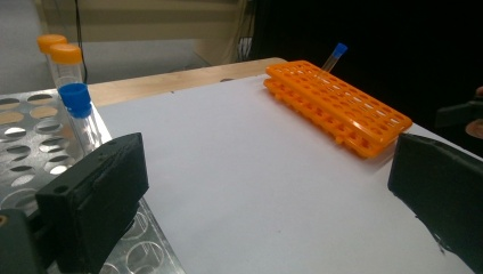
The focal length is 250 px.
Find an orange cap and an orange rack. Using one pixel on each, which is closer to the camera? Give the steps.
Orange cap: pixel (66, 54), depth ≈ 19.3 cm
Orange rack: pixel (365, 123), depth ≈ 36.4 cm
Comparison: 19.3 < 36.4
Closer to the camera: orange cap
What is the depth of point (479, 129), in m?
0.318
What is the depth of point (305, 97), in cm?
41.4
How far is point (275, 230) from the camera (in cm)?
25.1
